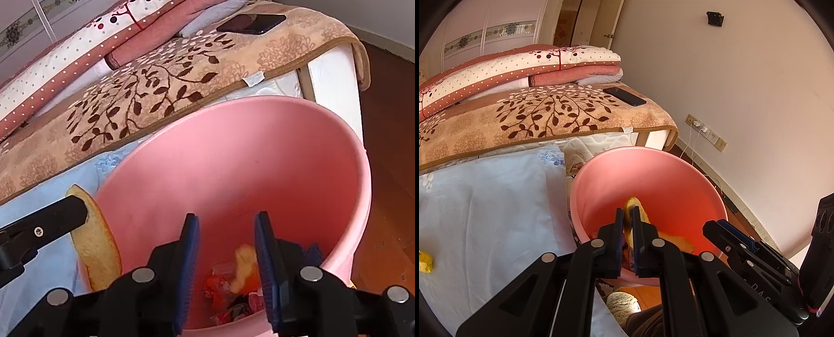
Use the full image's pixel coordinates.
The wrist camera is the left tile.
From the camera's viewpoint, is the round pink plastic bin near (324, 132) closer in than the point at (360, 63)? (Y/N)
Y
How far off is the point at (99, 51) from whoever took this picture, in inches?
approximately 23.7 in
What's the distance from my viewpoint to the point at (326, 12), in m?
approximately 1.623 m
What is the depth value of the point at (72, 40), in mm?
approximately 583 mm
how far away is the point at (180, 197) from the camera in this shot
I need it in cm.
approximately 31.2 cm
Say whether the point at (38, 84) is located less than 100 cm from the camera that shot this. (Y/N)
Y
